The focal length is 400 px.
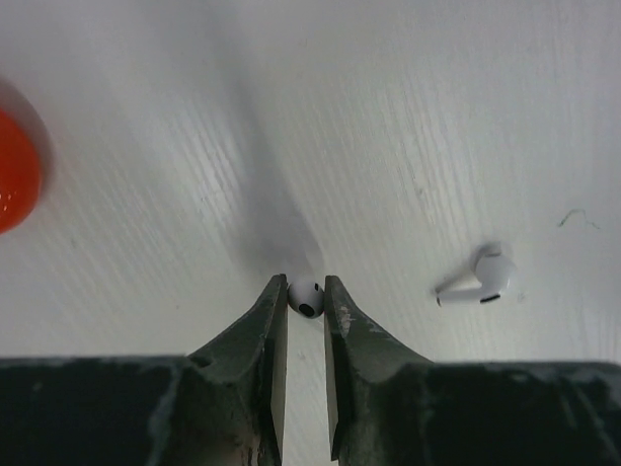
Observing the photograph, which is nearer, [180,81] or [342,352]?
[342,352]

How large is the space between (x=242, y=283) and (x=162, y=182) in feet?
0.16

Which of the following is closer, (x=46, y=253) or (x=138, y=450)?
(x=138, y=450)

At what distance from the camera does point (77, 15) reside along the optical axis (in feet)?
0.38

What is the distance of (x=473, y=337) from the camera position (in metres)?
0.17

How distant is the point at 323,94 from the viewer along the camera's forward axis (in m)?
0.13

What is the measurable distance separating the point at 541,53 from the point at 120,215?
153 mm

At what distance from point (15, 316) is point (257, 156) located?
0.12m

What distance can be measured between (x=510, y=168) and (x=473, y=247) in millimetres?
33

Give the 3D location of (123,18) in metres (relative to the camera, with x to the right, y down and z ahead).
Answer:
(-0.056, -0.064, 0.117)

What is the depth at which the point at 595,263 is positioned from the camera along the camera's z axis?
6.32 inches

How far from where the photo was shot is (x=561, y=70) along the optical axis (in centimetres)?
12.7

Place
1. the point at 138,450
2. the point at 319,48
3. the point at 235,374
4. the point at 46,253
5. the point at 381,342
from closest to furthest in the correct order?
the point at 138,450, the point at 235,374, the point at 381,342, the point at 319,48, the point at 46,253

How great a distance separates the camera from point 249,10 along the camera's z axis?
0.384 ft

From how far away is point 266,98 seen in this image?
12.8 cm

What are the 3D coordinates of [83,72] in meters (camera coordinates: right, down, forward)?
(-0.071, -0.050, 0.123)

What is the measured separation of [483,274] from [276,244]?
8.2 cm

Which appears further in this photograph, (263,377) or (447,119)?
(447,119)

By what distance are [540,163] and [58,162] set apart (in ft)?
0.56

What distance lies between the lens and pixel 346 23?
4.70 inches

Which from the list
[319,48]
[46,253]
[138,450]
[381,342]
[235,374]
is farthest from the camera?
[46,253]

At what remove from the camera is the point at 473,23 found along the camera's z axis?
120mm

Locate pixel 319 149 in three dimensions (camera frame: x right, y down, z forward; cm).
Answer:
(0.3, -2.9, 13.6)
